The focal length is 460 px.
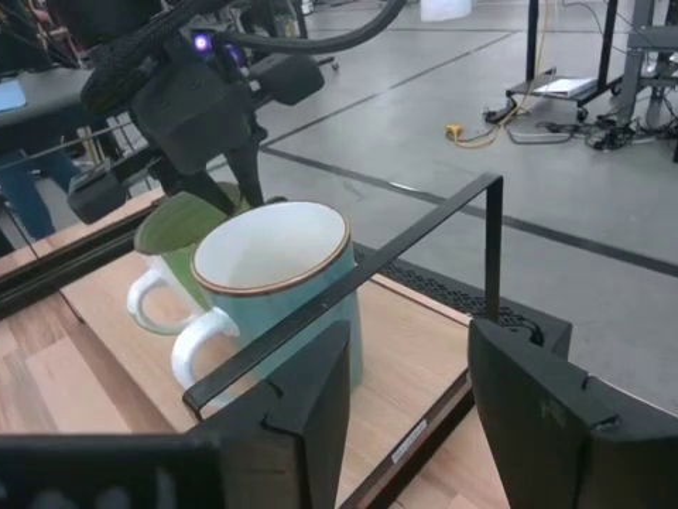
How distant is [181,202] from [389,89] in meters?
4.05

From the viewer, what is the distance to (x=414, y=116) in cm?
342.1

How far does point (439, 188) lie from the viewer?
8.025ft

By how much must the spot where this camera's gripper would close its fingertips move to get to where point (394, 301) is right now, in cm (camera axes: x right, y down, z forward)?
(3.1, 2.2, 28.4)

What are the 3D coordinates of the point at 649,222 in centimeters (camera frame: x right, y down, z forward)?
(133.5, -13.7, 187.3)

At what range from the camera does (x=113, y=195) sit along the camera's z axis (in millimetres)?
303

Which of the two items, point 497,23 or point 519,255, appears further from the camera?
point 497,23

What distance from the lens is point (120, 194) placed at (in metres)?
0.31

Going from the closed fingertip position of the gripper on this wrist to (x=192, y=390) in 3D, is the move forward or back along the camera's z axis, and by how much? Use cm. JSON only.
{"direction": "forward", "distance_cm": 5.8}

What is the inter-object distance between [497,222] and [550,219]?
1.95m

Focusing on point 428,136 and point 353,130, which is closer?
point 428,136

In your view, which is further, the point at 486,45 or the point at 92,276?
the point at 486,45

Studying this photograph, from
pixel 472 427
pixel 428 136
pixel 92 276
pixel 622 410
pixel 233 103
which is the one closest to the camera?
pixel 622 410

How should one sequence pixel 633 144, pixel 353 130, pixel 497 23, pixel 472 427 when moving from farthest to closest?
pixel 497 23 → pixel 353 130 → pixel 633 144 → pixel 472 427

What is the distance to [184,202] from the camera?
1.228ft

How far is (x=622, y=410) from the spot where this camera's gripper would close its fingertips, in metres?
0.05

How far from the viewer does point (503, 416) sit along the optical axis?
0.268 ft

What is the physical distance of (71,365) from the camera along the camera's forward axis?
0.47m

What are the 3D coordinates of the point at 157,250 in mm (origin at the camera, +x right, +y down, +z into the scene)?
(-128, -2, 330)

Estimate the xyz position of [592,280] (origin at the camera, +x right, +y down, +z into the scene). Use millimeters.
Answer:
(948, 98, 1643)

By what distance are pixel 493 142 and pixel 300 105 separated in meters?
1.97

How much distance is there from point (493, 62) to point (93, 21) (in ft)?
14.92

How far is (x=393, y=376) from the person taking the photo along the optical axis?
0.32 metres

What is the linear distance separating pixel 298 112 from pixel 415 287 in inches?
133.16

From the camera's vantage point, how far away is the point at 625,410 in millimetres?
59

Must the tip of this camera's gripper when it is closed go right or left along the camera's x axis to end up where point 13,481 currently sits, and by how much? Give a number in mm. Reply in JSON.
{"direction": "left", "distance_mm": 43}

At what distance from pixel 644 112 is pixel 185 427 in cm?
319.1
